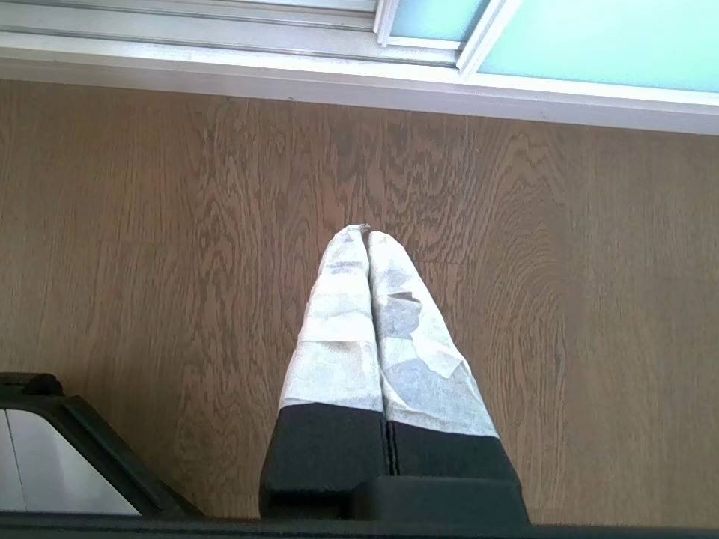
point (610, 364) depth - 713 mm.
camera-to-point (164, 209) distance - 657 mm.
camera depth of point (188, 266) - 651 mm.
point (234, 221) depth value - 667 mm.
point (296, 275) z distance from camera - 668 mm.
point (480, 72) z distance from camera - 647 mm.
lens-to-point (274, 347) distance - 652 mm.
